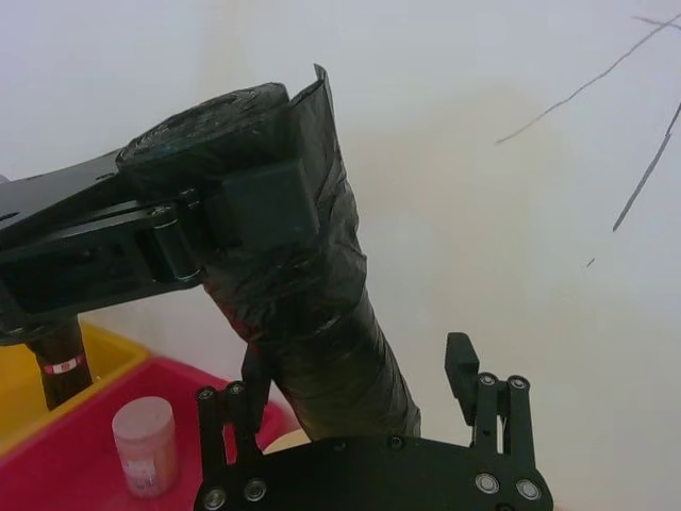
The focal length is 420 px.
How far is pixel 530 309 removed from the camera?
28.4cm

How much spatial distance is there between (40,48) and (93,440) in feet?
1.25

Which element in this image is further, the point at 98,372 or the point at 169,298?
the point at 98,372

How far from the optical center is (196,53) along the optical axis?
32.7cm

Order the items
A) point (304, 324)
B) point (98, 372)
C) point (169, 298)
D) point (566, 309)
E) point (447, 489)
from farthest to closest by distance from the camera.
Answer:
point (98, 372) → point (169, 298) → point (566, 309) → point (304, 324) → point (447, 489)

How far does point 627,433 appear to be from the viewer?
28.4 cm

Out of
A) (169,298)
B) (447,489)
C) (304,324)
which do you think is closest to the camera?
(447,489)

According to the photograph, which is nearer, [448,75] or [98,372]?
[448,75]

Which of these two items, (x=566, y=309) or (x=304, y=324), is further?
(x=566, y=309)

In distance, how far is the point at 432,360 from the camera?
32.9cm

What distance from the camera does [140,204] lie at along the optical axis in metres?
0.11

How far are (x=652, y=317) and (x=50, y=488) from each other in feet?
1.63

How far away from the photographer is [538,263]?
272mm

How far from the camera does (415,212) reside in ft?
0.97

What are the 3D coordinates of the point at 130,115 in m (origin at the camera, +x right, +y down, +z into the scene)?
(-0.192, -0.127, 0.376)

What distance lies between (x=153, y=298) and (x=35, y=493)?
0.19 m

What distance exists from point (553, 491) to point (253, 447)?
12.29 inches

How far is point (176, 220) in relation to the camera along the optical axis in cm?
9.8

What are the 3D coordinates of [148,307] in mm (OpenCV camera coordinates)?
(-213, 57, 458)

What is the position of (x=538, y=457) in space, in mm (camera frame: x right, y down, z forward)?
(151, 155, 318)

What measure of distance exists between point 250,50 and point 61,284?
25.8 centimetres

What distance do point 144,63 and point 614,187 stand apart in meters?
0.36

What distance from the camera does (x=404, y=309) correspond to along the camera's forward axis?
12.77 inches
